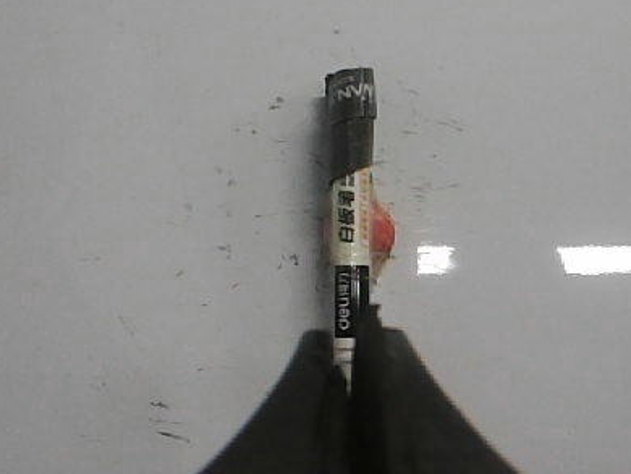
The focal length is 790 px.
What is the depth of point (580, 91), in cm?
34.7
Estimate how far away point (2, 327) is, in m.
0.333
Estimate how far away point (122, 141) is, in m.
0.342
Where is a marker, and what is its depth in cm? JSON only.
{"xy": [350, 86], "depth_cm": 31.5}
